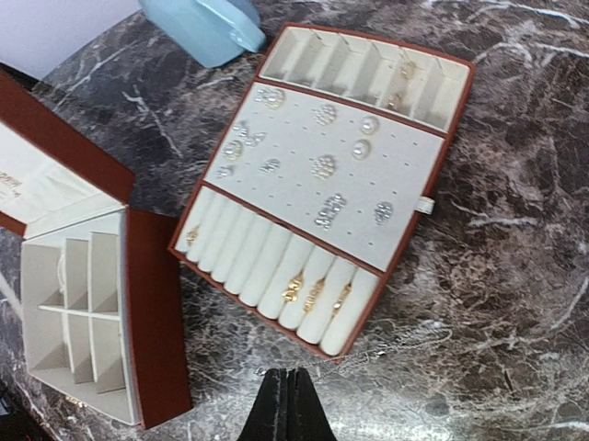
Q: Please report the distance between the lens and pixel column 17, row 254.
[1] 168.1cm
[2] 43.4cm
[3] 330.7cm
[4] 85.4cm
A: [2]
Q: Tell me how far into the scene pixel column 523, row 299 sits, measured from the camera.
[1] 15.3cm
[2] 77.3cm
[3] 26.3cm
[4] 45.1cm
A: [1]
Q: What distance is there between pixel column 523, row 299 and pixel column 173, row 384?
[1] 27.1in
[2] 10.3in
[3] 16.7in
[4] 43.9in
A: [2]
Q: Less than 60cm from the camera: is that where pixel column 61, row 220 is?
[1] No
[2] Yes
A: [2]
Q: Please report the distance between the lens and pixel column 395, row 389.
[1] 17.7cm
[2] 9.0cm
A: [1]
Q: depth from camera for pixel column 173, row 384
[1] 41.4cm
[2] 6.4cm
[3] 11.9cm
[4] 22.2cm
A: [4]
